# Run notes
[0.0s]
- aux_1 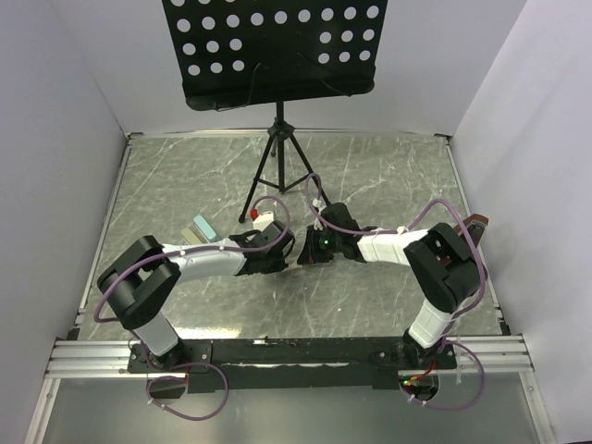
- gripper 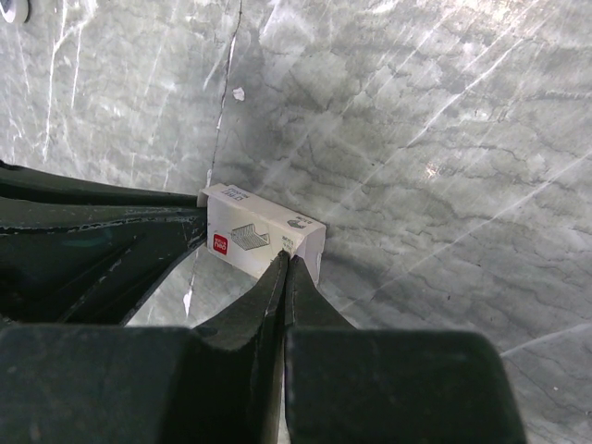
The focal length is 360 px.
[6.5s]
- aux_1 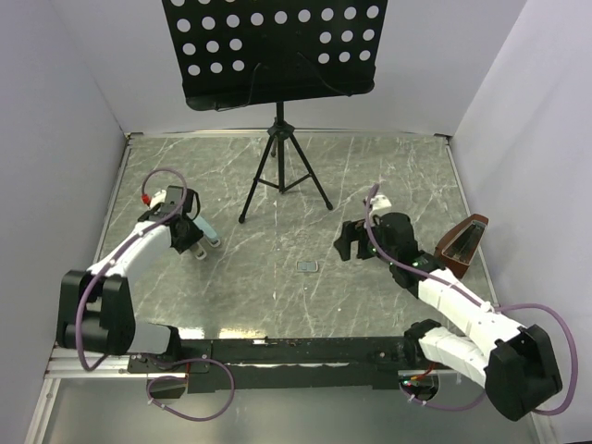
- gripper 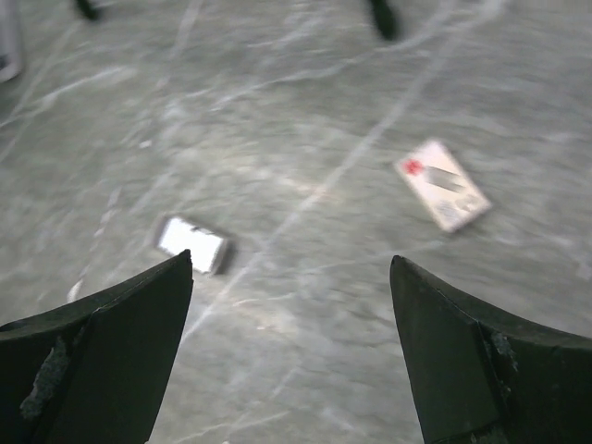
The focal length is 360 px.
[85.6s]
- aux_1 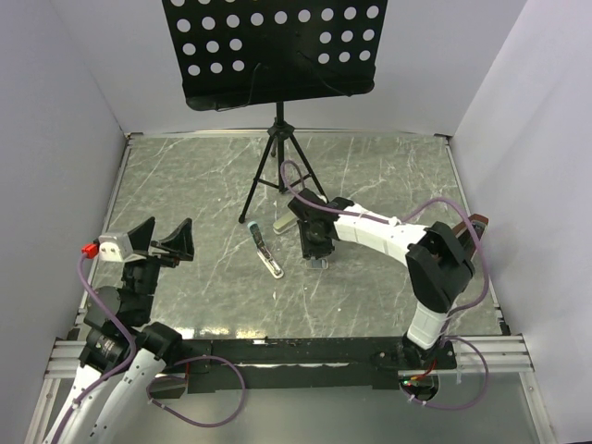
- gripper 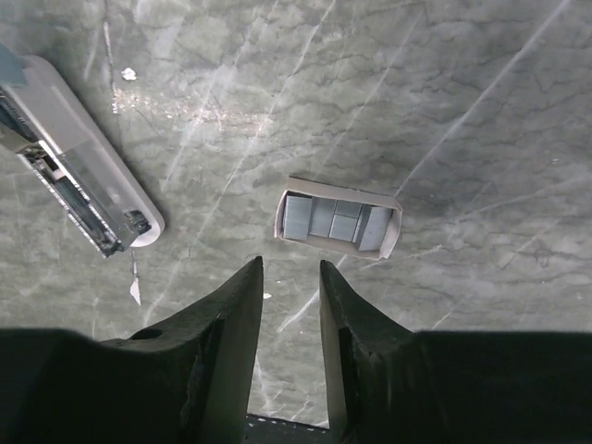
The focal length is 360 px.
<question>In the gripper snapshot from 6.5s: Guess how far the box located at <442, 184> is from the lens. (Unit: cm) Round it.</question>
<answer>approx. 23 cm</answer>
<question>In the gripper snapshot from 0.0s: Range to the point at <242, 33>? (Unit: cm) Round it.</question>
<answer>approx. 14 cm</answer>
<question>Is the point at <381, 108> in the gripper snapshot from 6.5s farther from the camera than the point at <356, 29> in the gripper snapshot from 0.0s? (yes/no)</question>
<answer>yes</answer>
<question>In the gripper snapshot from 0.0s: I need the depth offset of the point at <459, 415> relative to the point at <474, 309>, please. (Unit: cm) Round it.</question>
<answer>approx. -9 cm</answer>
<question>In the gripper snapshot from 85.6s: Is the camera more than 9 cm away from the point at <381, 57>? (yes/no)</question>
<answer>yes</answer>
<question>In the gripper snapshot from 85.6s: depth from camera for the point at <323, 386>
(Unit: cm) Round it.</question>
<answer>approx. 27 cm</answer>
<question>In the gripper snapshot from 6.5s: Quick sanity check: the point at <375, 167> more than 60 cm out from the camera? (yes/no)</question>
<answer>no</answer>
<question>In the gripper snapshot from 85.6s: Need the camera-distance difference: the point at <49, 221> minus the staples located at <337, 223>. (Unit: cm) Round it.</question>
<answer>approx. 3 cm</answer>
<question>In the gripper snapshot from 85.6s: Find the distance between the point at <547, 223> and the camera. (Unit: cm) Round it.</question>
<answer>approx. 18 cm</answer>
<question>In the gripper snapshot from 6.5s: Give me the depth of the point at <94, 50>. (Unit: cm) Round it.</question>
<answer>approx. 33 cm</answer>
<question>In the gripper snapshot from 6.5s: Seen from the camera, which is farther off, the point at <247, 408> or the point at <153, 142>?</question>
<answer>the point at <153, 142></answer>
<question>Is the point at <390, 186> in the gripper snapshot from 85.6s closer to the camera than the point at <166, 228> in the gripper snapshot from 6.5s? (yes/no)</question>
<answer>yes</answer>
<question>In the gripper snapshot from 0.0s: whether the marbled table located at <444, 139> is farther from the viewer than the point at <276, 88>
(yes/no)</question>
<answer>no</answer>
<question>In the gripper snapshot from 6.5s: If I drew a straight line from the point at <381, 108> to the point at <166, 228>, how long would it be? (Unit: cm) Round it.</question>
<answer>approx. 19 cm</answer>
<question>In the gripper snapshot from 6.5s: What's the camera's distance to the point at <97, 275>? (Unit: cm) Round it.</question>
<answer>approx. 30 cm</answer>
